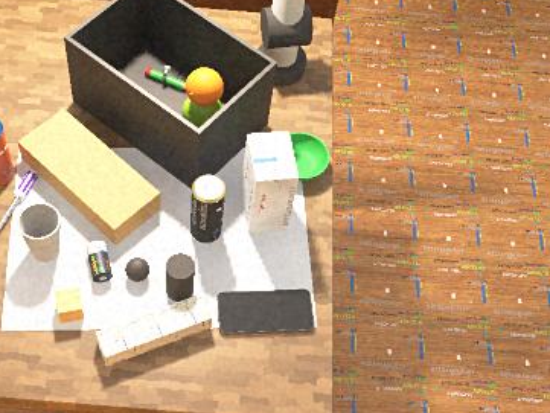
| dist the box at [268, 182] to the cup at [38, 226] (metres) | 0.39 |
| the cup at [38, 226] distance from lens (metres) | 1.42 |
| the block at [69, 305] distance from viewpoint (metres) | 1.35 |
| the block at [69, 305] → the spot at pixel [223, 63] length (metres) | 0.52 |
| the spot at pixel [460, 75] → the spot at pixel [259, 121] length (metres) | 1.42 |
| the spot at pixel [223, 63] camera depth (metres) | 1.58 |
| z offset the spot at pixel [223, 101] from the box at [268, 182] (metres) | 0.27 |
